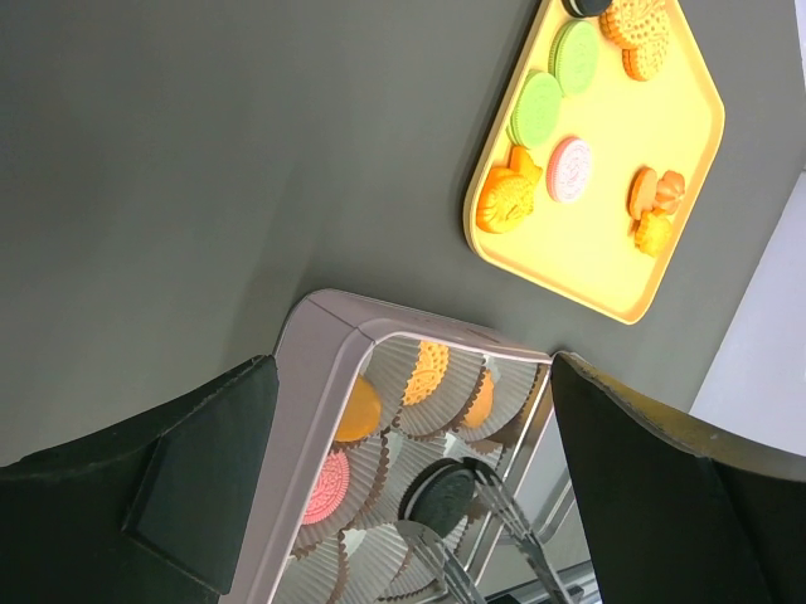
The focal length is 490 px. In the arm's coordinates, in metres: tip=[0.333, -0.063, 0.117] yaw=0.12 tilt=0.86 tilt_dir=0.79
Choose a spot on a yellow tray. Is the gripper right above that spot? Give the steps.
Yellow tray: pixel (630, 136)
Spot straight below the gripper: (261, 283)
Error right in the image: about 0.311 m
Error up in the image: about 0.051 m
Image right, in the arm's axes = (cos(yaw), sin(yaw)) = (cos(0.12), sin(0.12)) = (0.993, 0.120)
Image up, in the arm's axes = (-sin(yaw), cos(yaw)) = (-0.120, 0.993)
Move = error right * image right + error up * image up = 0.311 * (0.993, 0.120) + 0.051 * (-0.120, 0.993) = (0.303, 0.088) m
New position = tip + move = (0.333, -0.063) + (0.303, 0.088) = (0.636, 0.025) m
Distance to move = sqrt(0.303^2 + 0.088^2) = 0.316 m
Lined up (within 0.02 m)? 0.316 >= 0.02, so no
